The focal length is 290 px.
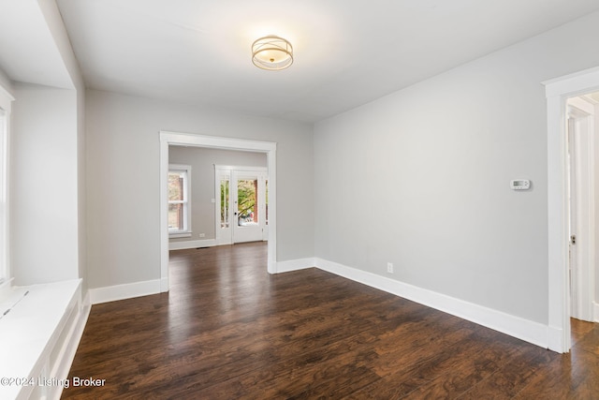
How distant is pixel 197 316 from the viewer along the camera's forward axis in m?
3.17

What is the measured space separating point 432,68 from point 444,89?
27 cm

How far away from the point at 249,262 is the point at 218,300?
212 cm

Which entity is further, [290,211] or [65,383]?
[290,211]

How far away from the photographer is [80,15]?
83.7 inches

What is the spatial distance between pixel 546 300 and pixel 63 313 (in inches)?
150

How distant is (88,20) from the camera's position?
2186 millimetres

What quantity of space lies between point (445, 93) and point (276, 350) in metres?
3.15

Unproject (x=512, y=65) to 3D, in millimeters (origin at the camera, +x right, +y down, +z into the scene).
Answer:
(1953, -1236, 2625)

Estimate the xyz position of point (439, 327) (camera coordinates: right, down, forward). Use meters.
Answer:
(1.38, 1.26, 2.83)

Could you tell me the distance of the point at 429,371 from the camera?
213 centimetres

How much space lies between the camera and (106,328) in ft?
9.47

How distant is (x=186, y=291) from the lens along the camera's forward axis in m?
4.00

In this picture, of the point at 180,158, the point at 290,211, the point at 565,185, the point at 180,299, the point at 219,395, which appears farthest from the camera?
the point at 180,158

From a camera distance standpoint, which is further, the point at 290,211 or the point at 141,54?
the point at 290,211

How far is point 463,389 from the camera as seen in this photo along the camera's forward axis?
1.93 m

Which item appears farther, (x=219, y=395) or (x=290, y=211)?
(x=290, y=211)

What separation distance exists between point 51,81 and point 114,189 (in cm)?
148

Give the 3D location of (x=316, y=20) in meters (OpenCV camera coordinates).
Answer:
(0.13, -1.39, 2.22)

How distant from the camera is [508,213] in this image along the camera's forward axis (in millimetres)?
2672

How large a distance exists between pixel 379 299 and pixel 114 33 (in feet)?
12.7

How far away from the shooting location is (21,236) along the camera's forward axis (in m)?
2.56

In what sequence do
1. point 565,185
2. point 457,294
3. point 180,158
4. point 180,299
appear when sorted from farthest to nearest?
1. point 180,158
2. point 180,299
3. point 457,294
4. point 565,185
